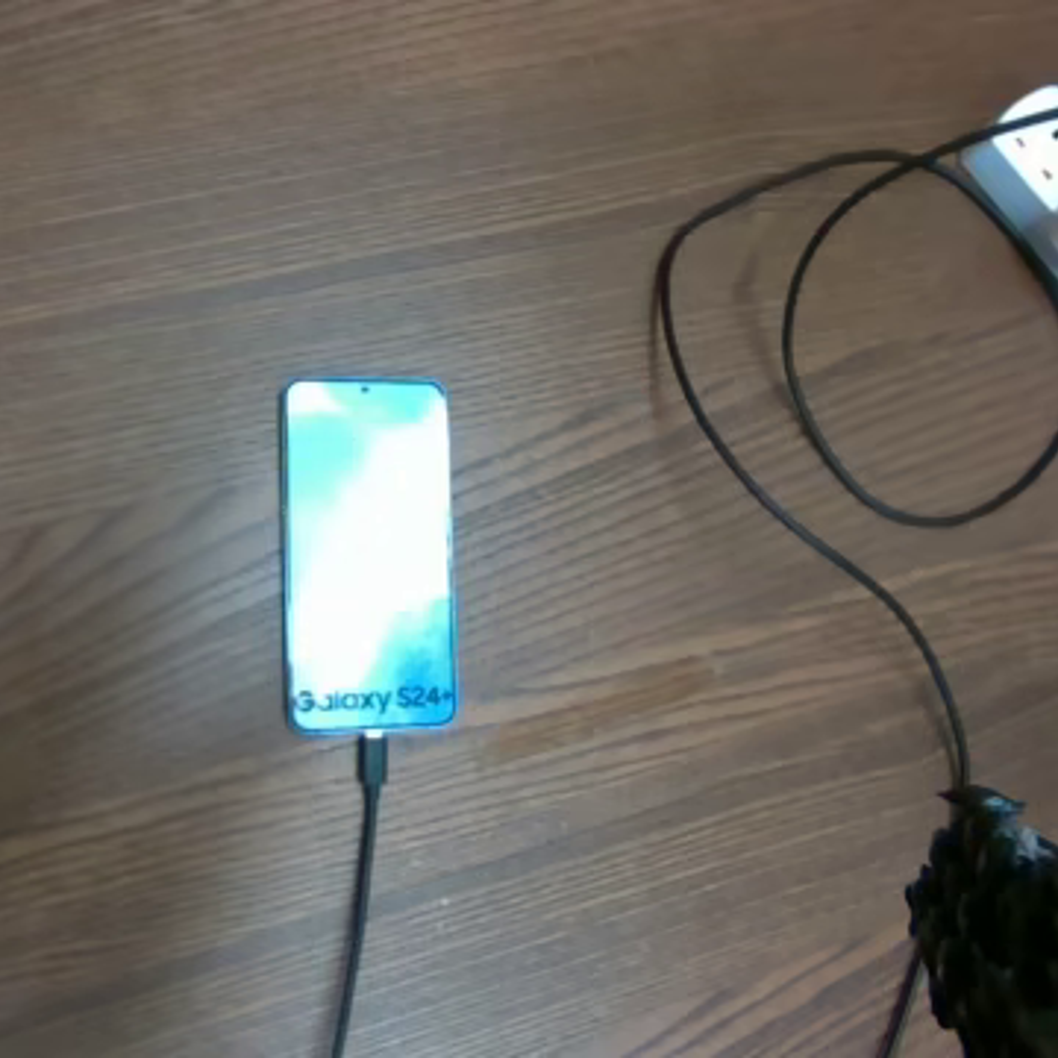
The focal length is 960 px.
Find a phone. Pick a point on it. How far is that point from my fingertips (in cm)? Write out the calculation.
Where the fingertips would meet: at (398, 868), depth: about 9.5 cm
Phone: at (368, 603), depth: about 42.7 cm
Ahead = object depth - fingertip depth = 42.7 - 9.5 = 33.2 cm
Right of the fingertips: about -1.7 cm
Down from the fingertips: about -0.1 cm
Straight-line distance = sqrt(ahead^2 + right^2 + down^2) = sqrt(33.2^2 + (-1.7)^2 + (-0.1)^2) = 33.2 cm
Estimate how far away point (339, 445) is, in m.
0.432
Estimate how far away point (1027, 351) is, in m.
0.523
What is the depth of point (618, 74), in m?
0.493
